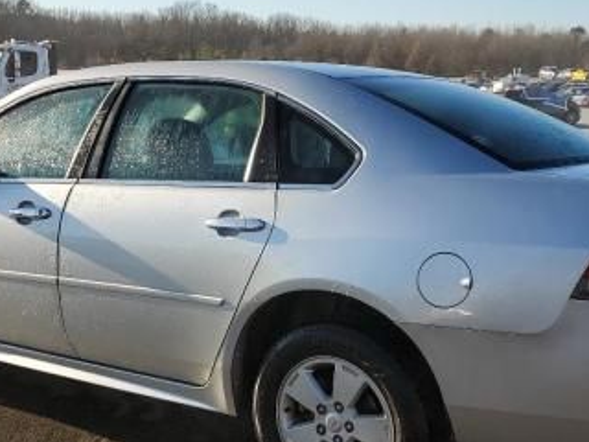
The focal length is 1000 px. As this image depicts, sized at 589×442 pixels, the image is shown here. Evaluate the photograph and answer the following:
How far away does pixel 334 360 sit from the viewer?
330 cm

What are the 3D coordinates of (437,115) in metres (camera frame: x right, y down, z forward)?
(0.50, -0.37, 3.54)

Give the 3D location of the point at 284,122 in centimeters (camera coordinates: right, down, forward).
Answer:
(-4, -35, 362)

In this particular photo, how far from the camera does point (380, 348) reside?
321 centimetres

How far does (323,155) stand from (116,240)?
89cm

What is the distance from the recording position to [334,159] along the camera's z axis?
3.45 metres

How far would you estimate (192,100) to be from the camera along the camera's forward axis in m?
3.93

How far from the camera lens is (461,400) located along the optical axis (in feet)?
10.2

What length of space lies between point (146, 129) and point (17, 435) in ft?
4.63

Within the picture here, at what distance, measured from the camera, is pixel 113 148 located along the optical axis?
4.05 m

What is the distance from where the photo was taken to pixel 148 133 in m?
3.99

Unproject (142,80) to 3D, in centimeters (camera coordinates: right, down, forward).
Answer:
(-62, -58, 412)

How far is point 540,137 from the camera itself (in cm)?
374

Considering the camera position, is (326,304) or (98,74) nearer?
(326,304)

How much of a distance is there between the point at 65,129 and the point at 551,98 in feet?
122

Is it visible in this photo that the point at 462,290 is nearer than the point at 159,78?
Yes

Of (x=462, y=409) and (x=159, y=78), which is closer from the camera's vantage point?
(x=462, y=409)

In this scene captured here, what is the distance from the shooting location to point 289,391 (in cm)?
342

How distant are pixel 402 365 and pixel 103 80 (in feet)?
6.15

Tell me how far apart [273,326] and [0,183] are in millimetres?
1537

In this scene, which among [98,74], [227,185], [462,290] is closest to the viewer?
[462,290]

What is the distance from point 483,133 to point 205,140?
1.04 meters

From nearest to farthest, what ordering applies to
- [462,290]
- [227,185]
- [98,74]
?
[462,290] < [227,185] < [98,74]
